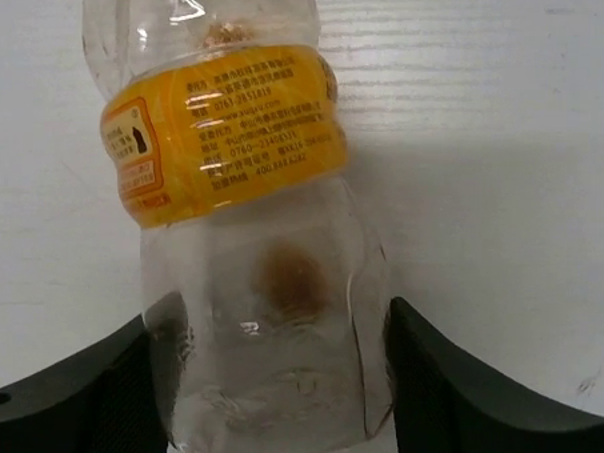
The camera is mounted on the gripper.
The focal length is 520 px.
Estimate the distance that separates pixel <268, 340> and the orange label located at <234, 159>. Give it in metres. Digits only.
0.041
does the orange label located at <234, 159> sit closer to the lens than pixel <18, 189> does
yes
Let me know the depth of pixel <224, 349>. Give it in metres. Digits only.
0.115
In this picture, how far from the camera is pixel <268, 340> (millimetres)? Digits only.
116
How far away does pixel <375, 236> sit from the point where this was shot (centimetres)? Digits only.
16.1
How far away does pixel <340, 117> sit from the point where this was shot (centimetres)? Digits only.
15.6
